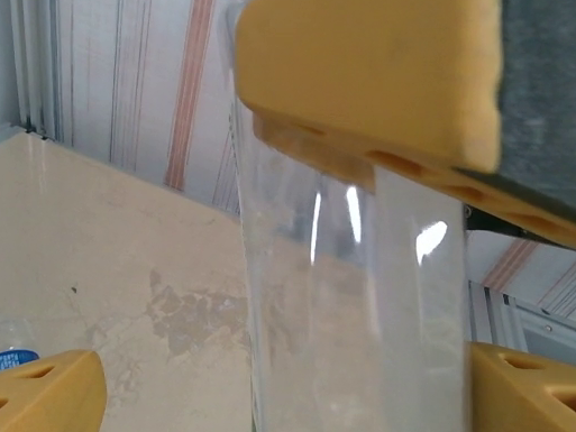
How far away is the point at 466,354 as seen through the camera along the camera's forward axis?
88 millimetres

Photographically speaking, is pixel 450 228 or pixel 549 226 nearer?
pixel 549 226

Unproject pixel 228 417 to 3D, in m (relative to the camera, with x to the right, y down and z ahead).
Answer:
(-0.056, 0.188, 0.409)

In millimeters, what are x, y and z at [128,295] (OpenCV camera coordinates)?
(-177, 88, 481)

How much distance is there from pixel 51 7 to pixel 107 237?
0.355 meters

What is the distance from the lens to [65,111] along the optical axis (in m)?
0.699

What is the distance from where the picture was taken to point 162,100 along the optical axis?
0.645 meters

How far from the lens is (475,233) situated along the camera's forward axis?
2.088 feet

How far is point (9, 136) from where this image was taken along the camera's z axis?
0.656m

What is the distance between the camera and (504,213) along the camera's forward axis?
0.210 feet

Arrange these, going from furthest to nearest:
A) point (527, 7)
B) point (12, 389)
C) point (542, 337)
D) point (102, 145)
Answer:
point (102, 145) > point (542, 337) > point (12, 389) > point (527, 7)

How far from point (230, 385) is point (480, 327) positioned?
1.181ft

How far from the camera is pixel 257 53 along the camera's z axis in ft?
0.210

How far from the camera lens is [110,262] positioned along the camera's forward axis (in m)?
0.510

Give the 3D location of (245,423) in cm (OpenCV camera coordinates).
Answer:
(-4.0, 19.3, 40.9)

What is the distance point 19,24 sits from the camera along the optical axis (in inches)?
24.09

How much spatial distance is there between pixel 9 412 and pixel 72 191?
0.581 metres

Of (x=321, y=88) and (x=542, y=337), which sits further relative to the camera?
(x=542, y=337)

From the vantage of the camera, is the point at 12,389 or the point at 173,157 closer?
the point at 12,389

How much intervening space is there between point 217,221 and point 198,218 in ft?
0.090

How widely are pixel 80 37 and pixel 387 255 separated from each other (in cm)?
68.4

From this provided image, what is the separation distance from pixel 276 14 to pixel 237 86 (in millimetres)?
12

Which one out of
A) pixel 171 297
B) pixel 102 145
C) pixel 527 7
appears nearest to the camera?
pixel 527 7
